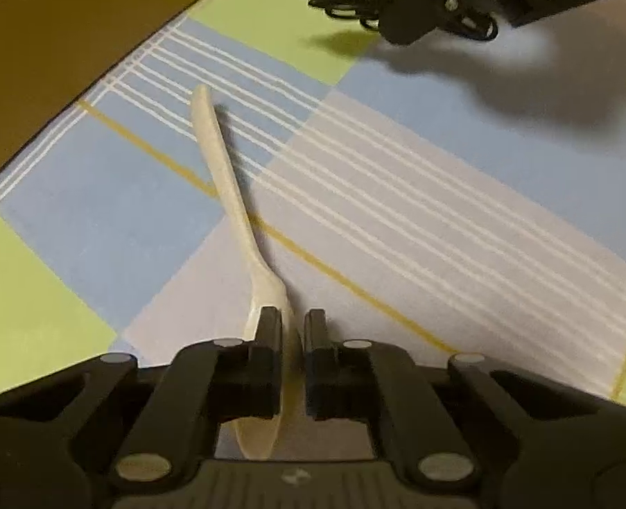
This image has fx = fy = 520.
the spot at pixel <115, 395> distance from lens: 3.3 in.
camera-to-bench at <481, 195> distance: 8.2 in.
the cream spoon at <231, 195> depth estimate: 8.0 in.
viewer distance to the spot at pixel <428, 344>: 7.3 in.
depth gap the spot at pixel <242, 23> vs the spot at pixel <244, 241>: 2.1 in.
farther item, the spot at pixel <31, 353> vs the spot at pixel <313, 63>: The spot at pixel <313, 63>.
